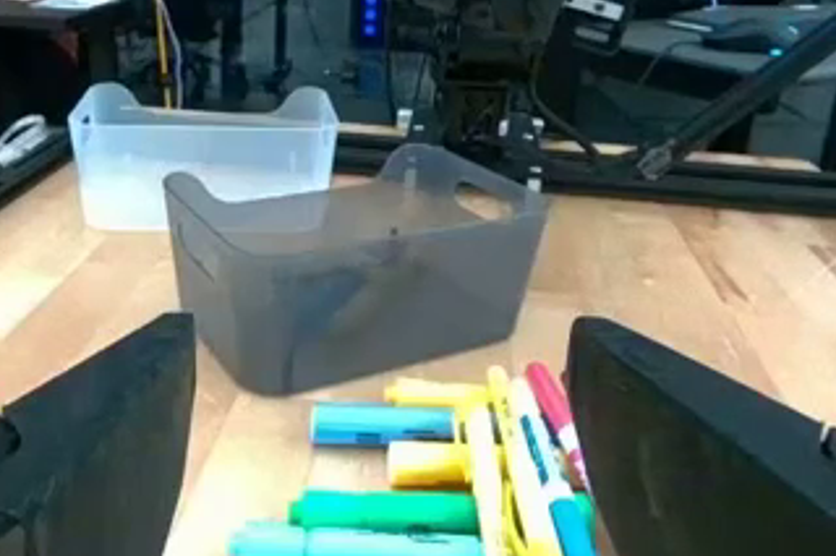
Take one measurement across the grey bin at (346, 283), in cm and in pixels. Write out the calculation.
Physical size ≈ 20.0 cm
Opposite edges: (179, 289), (537, 246)
Size in the image = √((537 − 179)² + (289 − 246)²) = 361 px
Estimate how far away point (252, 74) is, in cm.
365.2
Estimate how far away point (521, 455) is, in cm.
34.8
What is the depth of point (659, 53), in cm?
113.3
